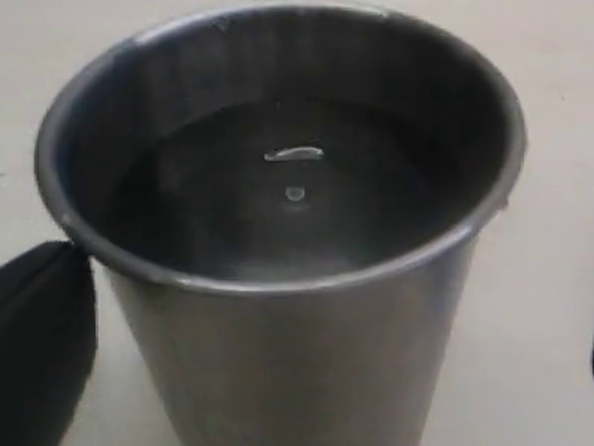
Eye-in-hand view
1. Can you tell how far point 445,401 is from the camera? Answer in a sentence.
From the viewpoint of this photo, point 445,401 is 224 mm away.
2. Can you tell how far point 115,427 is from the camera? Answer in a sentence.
From the viewpoint of this photo, point 115,427 is 232 mm away.
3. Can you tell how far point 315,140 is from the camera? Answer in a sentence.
From the viewpoint of this photo, point 315,140 is 172 mm away.
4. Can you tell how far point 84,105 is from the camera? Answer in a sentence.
From the viewpoint of this photo, point 84,105 is 140 mm away.
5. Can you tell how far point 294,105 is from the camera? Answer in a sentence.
From the viewpoint of this photo, point 294,105 is 171 mm away.
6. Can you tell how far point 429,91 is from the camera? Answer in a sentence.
From the viewpoint of this photo, point 429,91 is 153 mm away.
